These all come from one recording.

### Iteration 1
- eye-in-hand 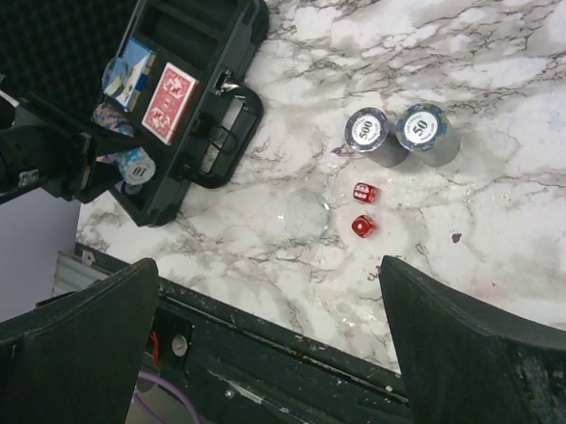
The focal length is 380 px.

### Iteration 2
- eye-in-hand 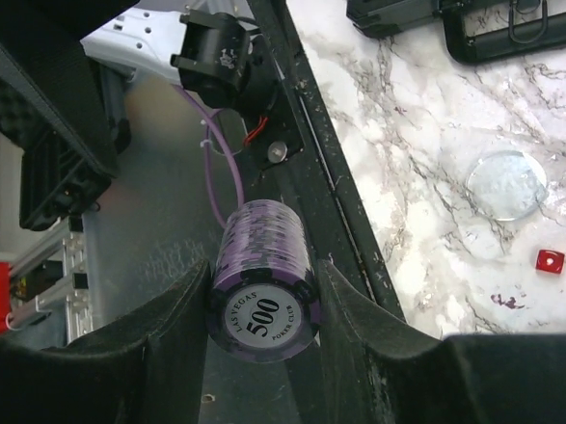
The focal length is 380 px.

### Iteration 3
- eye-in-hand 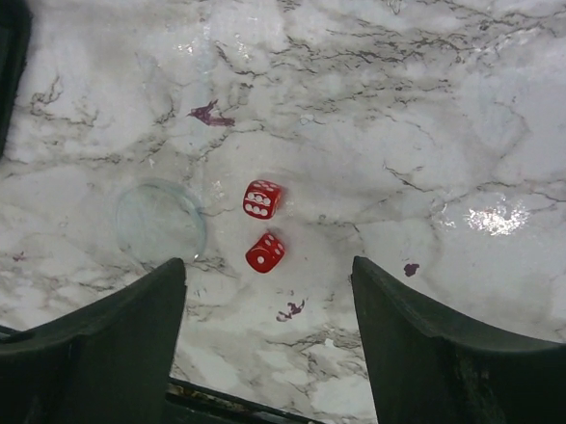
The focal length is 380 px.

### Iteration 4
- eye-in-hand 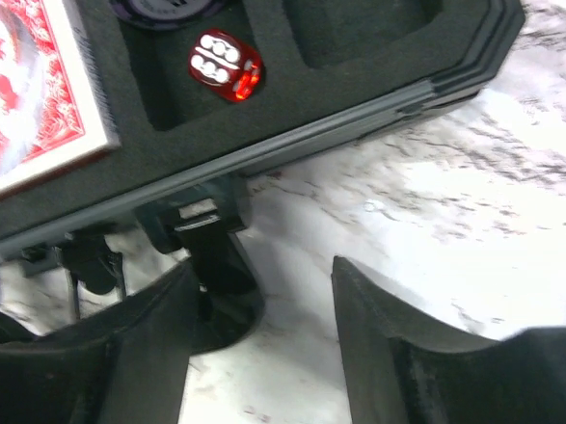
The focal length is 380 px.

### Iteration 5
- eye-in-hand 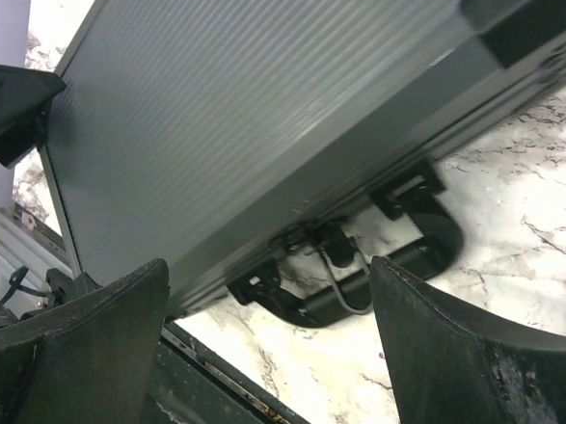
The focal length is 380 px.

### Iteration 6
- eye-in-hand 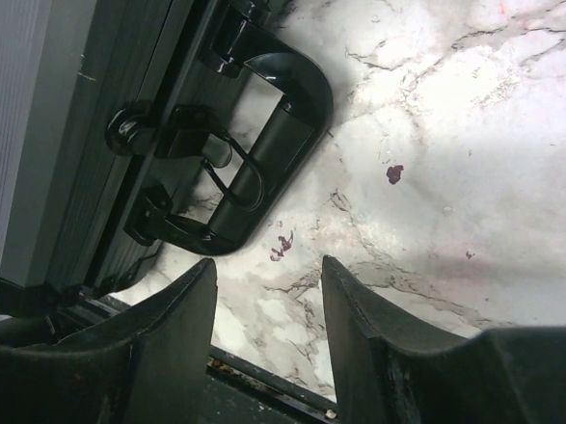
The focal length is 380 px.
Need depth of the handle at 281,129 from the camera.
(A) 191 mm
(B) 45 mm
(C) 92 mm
A

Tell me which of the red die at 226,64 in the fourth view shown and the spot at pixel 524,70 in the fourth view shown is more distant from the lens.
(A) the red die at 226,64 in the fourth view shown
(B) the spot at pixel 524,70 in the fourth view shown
B

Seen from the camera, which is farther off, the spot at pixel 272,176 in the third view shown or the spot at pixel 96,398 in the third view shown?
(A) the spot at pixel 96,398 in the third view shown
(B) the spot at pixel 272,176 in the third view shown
B

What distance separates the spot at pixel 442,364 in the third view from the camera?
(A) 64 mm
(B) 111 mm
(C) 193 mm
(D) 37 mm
A

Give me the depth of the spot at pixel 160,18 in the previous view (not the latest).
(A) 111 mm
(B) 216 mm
B

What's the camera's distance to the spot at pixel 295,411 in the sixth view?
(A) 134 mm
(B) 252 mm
B

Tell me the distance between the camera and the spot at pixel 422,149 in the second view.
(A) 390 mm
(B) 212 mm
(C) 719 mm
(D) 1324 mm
A

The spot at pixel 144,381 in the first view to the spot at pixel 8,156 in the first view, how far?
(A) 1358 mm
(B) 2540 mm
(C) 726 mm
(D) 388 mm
D

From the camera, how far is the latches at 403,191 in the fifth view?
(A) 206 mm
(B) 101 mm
A

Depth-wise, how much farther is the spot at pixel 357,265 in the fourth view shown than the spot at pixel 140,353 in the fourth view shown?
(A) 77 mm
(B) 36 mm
A

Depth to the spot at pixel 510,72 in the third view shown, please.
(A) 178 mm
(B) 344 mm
A

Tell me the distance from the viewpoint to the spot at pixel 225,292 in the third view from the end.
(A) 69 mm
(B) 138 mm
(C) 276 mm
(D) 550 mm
B

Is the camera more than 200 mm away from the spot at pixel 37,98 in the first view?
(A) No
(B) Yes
B

